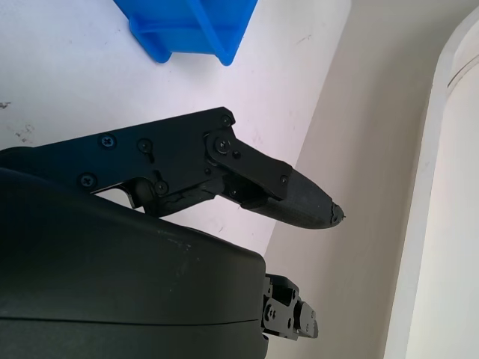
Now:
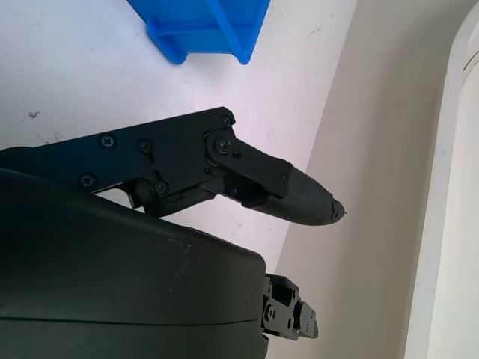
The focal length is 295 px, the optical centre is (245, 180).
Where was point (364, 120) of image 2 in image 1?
[351, 128]
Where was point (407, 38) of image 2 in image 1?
[396, 50]
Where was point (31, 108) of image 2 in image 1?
[2, 98]
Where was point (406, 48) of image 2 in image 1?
[395, 60]
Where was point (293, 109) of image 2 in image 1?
[280, 114]
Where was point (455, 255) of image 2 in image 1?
[434, 265]
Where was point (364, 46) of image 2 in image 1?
[354, 56]
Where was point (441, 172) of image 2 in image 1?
[422, 182]
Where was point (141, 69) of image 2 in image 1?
[122, 66]
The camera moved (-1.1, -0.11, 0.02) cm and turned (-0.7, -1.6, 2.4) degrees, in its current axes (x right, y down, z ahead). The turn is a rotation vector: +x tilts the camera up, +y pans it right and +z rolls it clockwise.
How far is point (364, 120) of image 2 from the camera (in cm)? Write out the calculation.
Same point in image 1: (351, 128)
Lens distortion: small
With the camera's turn undone = (351, 128) rotated by (0.7, 1.6, -2.4) degrees = (358, 119)
Disparity in x = 358 − 364 = -6 px, too small to triangulate
Estimated depth ≈ 59.2 cm
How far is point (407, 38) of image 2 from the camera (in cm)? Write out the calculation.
Same point in image 1: (396, 50)
Lens distortion: small
With the camera's turn undone = (396, 50) rotated by (0.7, 1.6, -2.4) degrees = (402, 37)
Disparity in x = 402 − 407 = -5 px, too small to triangulate
Estimated depth ≈ 60.8 cm
